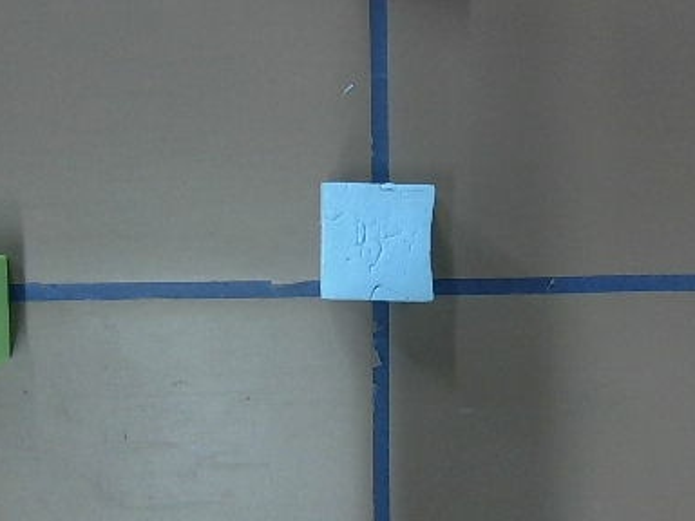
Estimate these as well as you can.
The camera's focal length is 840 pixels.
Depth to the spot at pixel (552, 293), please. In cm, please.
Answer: Its depth is about 48.7 centimetres.
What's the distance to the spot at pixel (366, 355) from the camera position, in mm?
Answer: Maybe 489 millimetres.
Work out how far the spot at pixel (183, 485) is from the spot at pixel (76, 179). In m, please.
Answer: Best guess: 0.188 metres.
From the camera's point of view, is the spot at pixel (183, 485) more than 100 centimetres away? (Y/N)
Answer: N.
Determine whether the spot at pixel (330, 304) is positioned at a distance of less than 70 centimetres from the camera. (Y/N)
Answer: Y.
